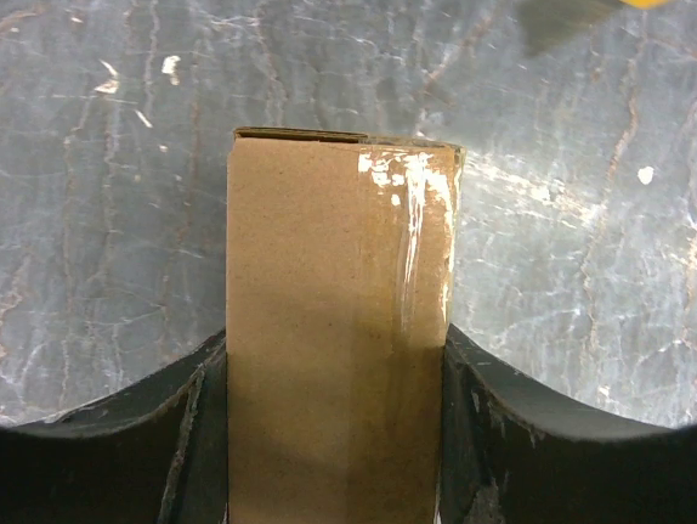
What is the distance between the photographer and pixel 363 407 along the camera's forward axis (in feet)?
0.36

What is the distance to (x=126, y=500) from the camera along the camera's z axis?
0.06 metres

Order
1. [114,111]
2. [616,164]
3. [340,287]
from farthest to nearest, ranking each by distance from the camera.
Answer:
[616,164] → [114,111] → [340,287]

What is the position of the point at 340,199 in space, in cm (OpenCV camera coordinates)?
(-0.2, -1.3, 10.4)

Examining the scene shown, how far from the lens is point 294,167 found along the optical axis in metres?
0.10

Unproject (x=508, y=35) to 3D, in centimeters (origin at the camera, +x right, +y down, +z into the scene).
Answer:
(6.5, -9.2, 19.3)

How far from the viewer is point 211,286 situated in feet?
0.64

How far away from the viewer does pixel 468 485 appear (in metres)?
0.10

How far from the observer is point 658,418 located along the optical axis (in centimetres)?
22.2

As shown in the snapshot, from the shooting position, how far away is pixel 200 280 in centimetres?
19.5

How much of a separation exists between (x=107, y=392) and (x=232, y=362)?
121 mm

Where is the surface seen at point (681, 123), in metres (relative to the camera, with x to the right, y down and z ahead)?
(0.144, -0.060, 0.204)

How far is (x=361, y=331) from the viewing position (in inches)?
4.23

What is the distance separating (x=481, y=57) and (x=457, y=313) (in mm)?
106

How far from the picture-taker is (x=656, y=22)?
0.20 m

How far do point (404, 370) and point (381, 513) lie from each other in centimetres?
3.5

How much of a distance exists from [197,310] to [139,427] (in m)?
0.14

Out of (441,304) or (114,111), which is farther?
(114,111)

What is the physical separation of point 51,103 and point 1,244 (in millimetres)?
59

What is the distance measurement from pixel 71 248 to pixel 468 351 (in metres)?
0.16

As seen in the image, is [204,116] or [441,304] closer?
[441,304]

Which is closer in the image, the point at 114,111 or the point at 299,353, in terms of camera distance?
the point at 299,353

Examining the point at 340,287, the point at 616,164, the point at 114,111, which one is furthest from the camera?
the point at 616,164
